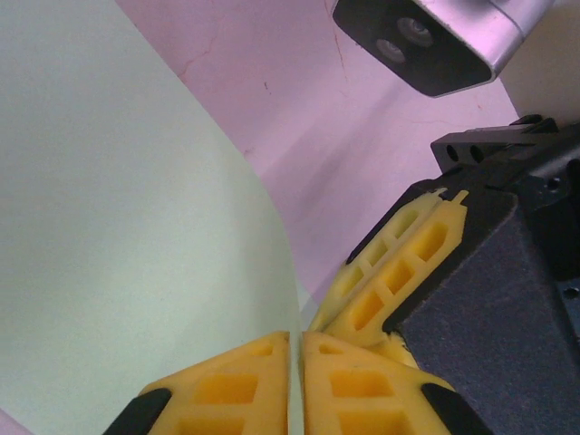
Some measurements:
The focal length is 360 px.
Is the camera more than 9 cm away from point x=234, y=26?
Yes.

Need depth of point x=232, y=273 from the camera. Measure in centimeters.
14.5 cm.

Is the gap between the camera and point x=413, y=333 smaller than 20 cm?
Yes.

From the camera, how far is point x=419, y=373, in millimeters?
68 mm.

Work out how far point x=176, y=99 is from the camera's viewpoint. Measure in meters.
0.140 m.

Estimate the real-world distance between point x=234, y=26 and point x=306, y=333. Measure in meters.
0.141 m.

